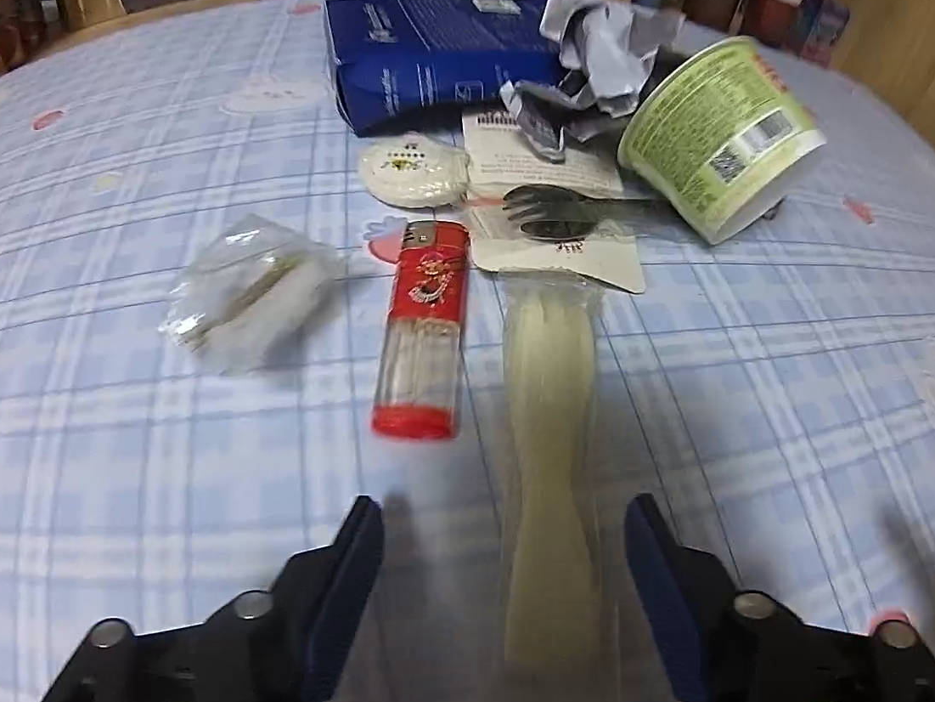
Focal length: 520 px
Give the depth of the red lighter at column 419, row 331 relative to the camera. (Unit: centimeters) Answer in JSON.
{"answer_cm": 15.7}
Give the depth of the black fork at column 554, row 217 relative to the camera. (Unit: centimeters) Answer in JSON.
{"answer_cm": 18.9}
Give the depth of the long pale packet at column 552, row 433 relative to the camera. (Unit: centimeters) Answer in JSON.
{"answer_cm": 13.8}
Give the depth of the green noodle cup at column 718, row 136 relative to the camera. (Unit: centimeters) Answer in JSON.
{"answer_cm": 16.5}
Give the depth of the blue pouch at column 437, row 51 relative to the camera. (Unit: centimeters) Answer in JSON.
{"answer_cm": 20.7}
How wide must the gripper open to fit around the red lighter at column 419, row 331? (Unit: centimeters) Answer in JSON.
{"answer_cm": 2.5}
